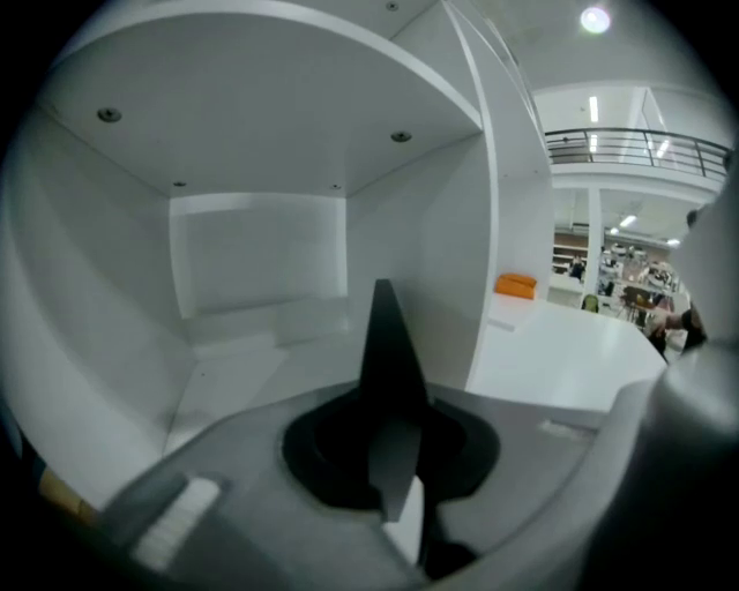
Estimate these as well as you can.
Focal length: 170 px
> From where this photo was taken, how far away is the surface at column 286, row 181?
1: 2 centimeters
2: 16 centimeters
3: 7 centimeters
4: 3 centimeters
2
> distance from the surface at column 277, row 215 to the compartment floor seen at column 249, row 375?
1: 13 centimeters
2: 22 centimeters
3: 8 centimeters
2
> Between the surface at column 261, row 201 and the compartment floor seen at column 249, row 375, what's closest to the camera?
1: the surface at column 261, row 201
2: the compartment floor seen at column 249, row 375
2
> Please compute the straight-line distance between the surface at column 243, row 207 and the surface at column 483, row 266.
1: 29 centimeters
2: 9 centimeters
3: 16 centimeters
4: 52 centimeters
1
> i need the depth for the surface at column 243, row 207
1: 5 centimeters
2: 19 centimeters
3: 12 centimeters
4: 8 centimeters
2
